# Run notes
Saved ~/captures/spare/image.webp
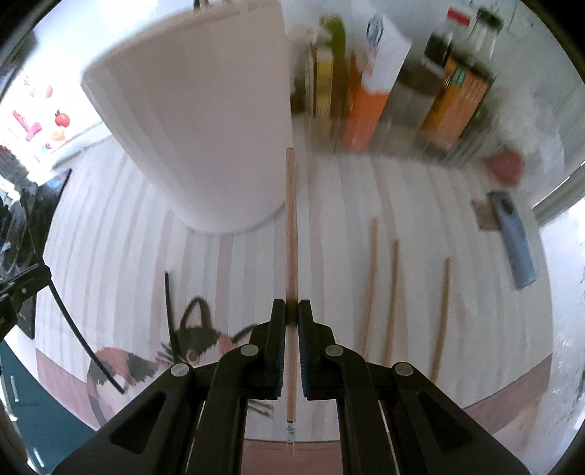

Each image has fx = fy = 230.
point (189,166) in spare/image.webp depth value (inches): 5.4
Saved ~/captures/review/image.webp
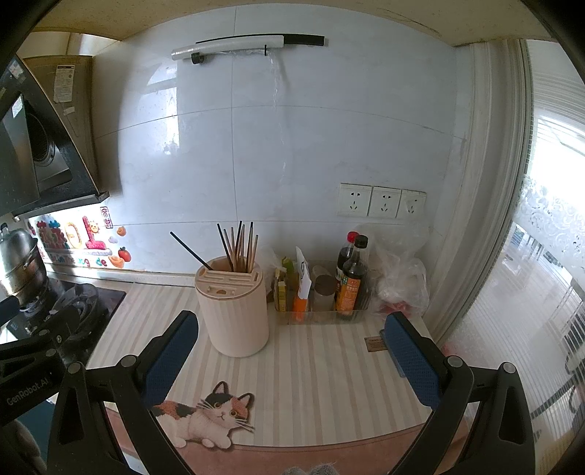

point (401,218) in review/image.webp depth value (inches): 23.2
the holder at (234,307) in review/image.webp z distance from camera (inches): 15.9
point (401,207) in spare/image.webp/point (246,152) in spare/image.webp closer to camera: point (246,152) in spare/image.webp
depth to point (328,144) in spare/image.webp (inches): 10.5
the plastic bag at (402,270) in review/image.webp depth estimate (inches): 21.0
